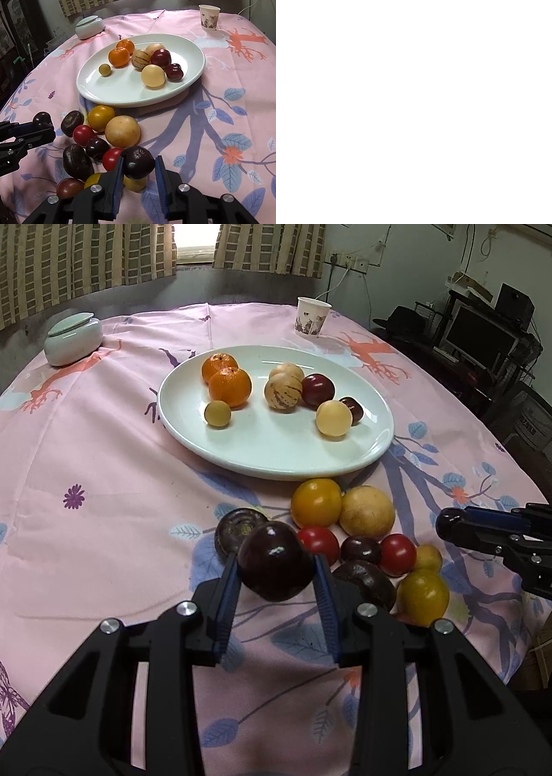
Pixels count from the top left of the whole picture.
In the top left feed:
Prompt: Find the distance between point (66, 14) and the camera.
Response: 109.2 cm.

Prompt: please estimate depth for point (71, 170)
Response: 14.8 cm.

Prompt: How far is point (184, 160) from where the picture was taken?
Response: 16.0 cm.

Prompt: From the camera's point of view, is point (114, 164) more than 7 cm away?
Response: Yes.

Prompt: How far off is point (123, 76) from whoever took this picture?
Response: 29.0 cm.

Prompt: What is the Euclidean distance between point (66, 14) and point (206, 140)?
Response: 158.1 cm.

